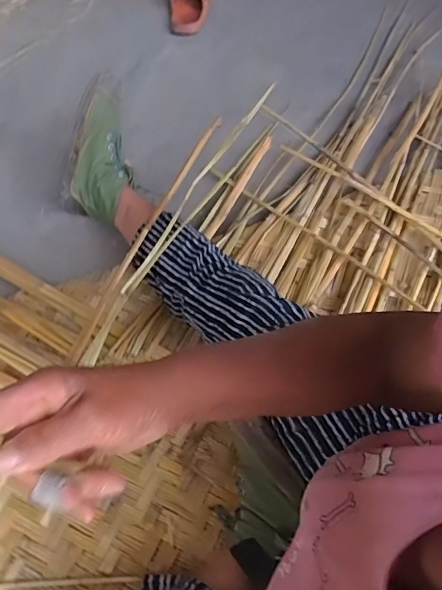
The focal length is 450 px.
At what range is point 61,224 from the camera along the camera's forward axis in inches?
34.59

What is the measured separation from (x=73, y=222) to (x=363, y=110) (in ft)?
2.254

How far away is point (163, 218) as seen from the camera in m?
0.758

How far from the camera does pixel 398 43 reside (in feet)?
3.976

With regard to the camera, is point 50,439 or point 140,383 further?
point 140,383

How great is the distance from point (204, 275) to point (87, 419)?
42.3 cm

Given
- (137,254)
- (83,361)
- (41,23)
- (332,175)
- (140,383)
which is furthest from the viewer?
(41,23)

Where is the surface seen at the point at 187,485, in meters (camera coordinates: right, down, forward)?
(-0.046, 0.262, 0.584)

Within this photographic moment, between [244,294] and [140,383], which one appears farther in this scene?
[244,294]

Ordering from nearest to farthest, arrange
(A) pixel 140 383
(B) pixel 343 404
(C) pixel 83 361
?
(A) pixel 140 383
(B) pixel 343 404
(C) pixel 83 361

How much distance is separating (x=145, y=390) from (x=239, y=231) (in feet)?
1.934

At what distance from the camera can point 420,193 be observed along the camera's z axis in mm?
918

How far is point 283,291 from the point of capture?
2.530ft

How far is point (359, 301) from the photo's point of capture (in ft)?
2.467

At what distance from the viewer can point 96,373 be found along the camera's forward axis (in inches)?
10.53

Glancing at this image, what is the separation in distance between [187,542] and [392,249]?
1.931ft

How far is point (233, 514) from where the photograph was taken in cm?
56.2

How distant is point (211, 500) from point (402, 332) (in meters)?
0.359

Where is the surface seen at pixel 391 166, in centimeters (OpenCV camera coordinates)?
(32.9, -24.1, 92.0)

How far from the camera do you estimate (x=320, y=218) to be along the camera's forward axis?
88.5 cm

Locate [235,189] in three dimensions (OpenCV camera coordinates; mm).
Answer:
(26, -199, 915)

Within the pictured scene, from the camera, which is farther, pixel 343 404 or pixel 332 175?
pixel 332 175

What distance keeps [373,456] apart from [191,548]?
0.327m
